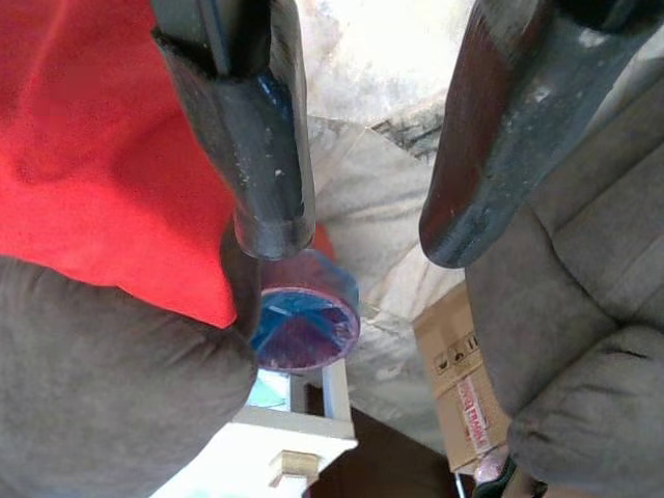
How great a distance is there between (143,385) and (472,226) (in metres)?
0.374

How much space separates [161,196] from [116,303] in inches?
4.29

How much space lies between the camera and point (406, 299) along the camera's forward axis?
115.1cm

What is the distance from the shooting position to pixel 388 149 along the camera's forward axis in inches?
32.90

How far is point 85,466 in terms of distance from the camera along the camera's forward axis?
45.1 cm

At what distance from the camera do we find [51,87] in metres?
0.310

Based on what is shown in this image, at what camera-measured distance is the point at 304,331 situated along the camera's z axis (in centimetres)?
89.4

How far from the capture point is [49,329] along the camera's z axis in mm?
356

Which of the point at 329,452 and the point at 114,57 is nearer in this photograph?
the point at 114,57

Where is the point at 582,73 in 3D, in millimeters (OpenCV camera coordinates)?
(31, -22, 50)

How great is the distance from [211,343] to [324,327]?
18.92 inches

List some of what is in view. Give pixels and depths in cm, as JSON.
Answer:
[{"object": "pillow", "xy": [93, 156], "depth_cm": 31.1}]

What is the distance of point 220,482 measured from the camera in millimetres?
1068

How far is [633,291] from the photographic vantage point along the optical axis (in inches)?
22.45

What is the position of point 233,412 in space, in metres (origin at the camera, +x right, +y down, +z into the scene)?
(-0.108, 0.171, 0.439)

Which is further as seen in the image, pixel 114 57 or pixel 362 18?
pixel 362 18

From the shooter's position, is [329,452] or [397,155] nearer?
[397,155]

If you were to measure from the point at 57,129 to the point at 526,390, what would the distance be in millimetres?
692
